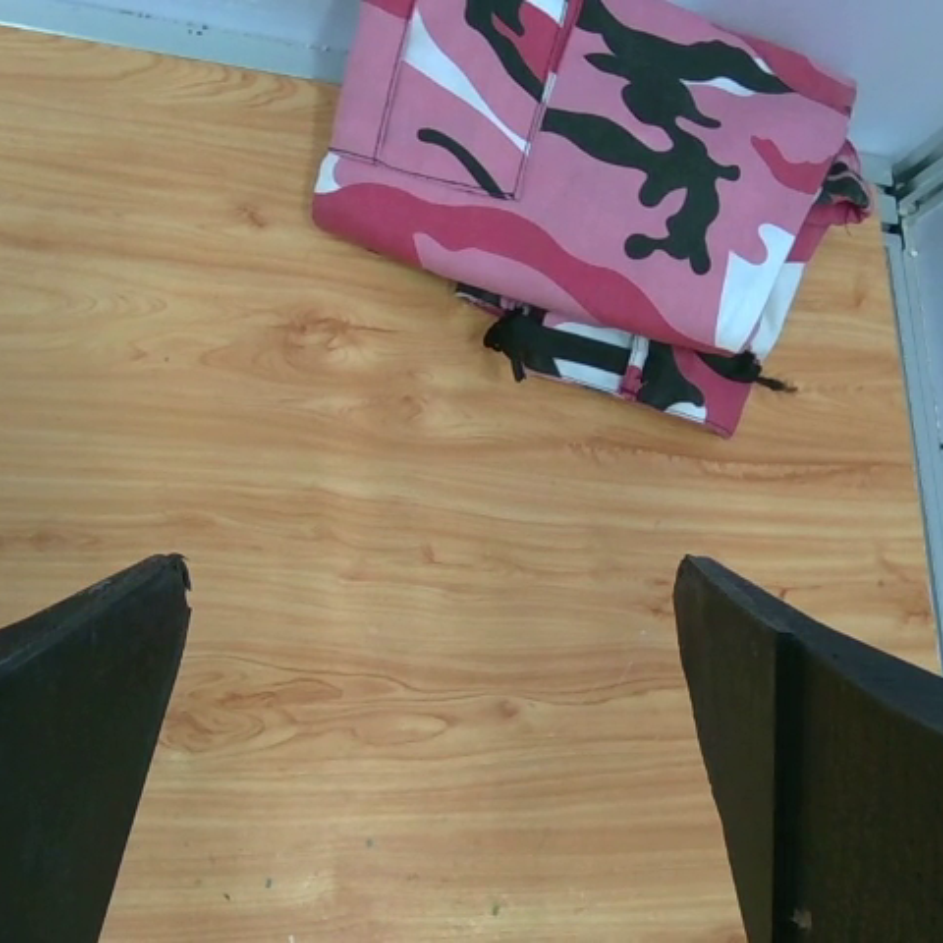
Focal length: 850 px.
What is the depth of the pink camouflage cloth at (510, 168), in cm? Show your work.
Physical span ≈ 26.1 cm
Edge pixels: (336, 121), (814, 250)
Span in pixels = √((814 - 336)² + (250 - 121)²) = 495 px
Depth = focal length × physical span / span in pixels = 850 × 26.1 / 495 = 44.8 cm
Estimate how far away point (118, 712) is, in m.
0.121
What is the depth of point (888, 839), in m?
0.076
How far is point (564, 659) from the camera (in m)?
0.421
